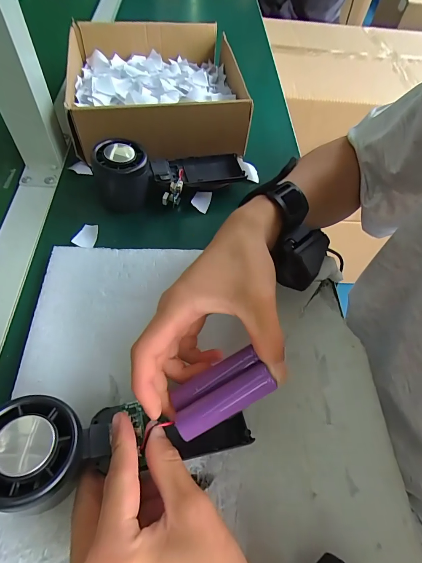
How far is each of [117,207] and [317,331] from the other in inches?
9.44

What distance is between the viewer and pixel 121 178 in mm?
319

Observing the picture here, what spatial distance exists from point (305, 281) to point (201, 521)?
0.181m

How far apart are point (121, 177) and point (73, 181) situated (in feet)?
0.277

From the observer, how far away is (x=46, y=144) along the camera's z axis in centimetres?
35.5

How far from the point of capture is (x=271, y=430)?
0.242 meters

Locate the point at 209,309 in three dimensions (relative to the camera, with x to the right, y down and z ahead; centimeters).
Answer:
(-0.1, 1.8, 20.1)

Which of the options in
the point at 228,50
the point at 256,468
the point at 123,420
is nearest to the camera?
the point at 123,420

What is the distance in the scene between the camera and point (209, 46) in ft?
1.688

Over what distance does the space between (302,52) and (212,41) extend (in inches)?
15.22

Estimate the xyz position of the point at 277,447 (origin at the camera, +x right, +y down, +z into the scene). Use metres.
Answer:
(0.049, 0.121, 0.235)

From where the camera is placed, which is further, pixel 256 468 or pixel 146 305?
pixel 146 305

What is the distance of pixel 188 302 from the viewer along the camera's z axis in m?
0.195

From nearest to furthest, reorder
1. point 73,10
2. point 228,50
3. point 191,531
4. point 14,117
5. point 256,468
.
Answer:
point 191,531
point 256,468
point 14,117
point 228,50
point 73,10

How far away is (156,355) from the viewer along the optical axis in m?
0.191

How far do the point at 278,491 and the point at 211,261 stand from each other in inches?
6.45

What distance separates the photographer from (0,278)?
291 millimetres

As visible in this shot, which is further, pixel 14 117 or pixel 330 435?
pixel 14 117

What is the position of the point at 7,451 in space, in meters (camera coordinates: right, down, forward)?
(-0.106, 0.088, 0.167)

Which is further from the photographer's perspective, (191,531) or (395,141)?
(395,141)

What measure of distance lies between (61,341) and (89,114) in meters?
0.230

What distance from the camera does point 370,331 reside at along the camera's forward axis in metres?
0.324

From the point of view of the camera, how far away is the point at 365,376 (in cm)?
26.6
